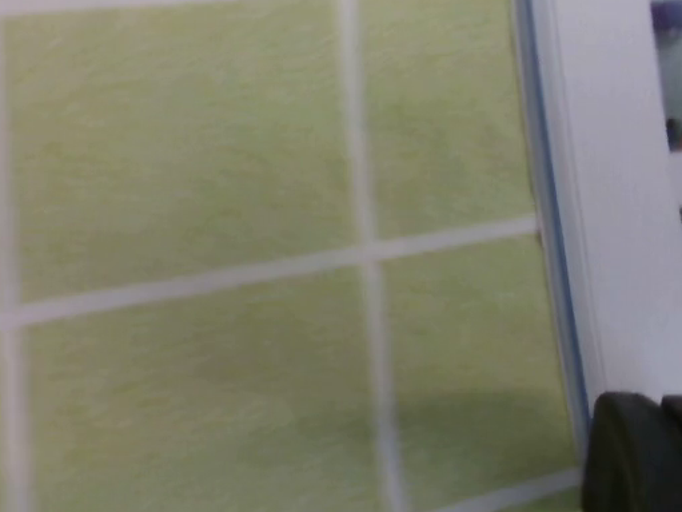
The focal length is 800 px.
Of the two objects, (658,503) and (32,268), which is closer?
(658,503)

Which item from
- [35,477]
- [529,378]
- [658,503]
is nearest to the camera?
[658,503]

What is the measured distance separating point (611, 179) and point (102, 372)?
0.310 feet

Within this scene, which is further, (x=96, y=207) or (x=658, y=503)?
(x=96, y=207)

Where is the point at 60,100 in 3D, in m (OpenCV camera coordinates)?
(-0.043, -0.024, 0.126)

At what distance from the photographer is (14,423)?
119 mm

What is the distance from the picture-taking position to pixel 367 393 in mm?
135

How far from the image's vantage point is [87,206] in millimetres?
125

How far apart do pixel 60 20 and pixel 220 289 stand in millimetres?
49

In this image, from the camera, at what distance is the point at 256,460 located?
0.422 ft

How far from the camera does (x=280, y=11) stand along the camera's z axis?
13.8 cm

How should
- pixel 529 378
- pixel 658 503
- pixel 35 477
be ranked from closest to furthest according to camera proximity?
pixel 658 503, pixel 35 477, pixel 529 378

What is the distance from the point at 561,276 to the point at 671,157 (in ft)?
0.104

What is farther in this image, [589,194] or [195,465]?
[589,194]

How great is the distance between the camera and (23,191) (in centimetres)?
12.3

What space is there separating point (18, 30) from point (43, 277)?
0.038 m

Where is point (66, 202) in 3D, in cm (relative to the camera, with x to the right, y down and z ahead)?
(-4.2, -0.8, 12.4)

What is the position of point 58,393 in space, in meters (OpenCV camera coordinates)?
(-0.042, 0.021, 0.121)

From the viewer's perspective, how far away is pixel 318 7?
140 mm

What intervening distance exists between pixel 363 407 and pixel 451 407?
1.6cm

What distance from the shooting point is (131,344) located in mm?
125

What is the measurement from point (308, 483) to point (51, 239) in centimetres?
5.6

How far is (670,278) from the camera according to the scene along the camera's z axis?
0.485ft
